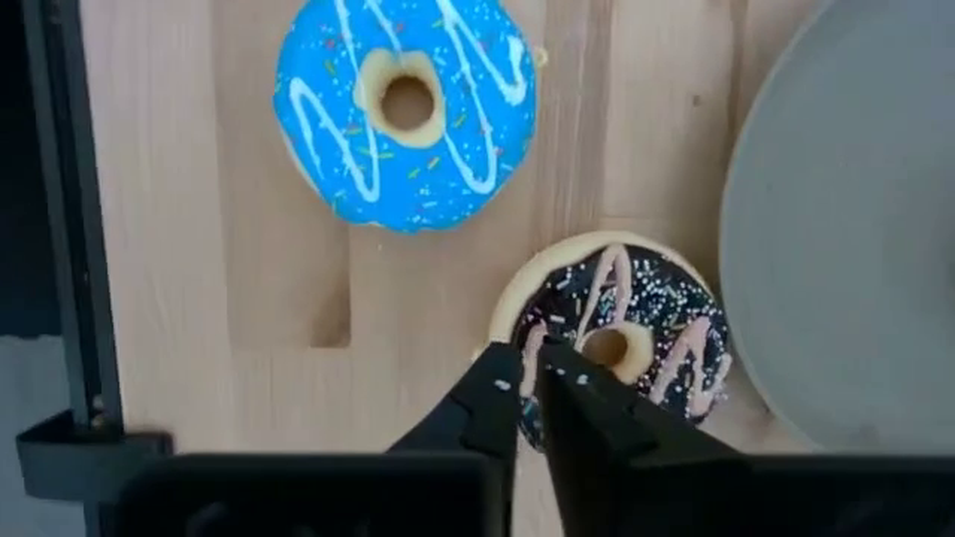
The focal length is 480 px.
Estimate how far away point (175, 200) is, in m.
0.17
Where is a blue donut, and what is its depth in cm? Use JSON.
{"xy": [406, 181], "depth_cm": 14.7}
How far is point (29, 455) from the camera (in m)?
0.18
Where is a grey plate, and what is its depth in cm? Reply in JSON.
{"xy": [837, 255], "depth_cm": 17.1}
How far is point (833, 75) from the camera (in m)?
0.16
